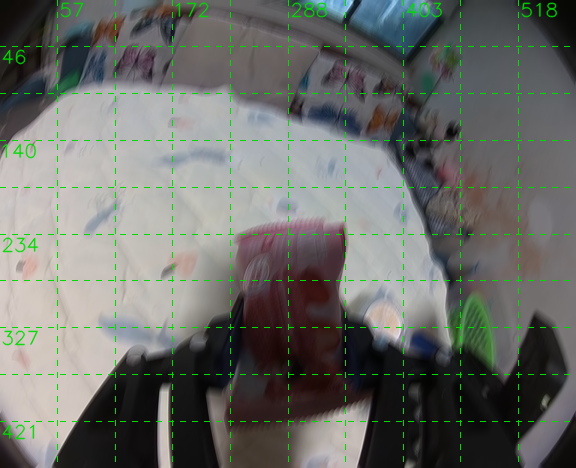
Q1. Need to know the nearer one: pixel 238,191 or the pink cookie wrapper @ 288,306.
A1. pink cookie wrapper @ 288,306

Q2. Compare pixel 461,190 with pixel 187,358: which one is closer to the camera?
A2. pixel 187,358

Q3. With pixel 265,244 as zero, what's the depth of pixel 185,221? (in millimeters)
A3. 78

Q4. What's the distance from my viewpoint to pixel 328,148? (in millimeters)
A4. 357

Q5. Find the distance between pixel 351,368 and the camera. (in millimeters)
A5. 74

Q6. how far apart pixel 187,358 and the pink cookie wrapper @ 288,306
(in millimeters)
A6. 46

